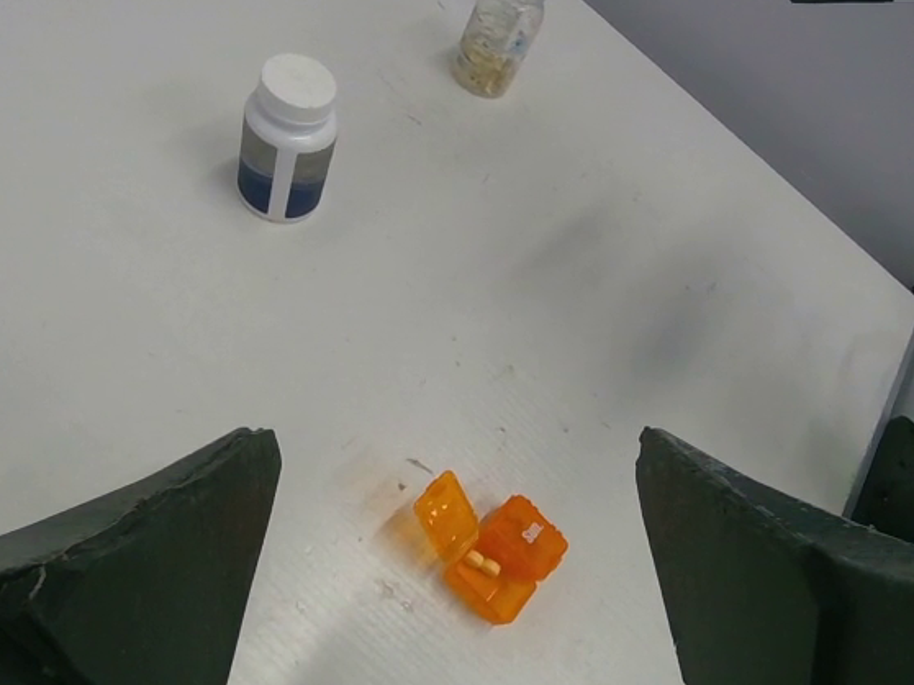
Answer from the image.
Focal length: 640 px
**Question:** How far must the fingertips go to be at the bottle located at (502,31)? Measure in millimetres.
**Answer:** Distance is 410 mm.

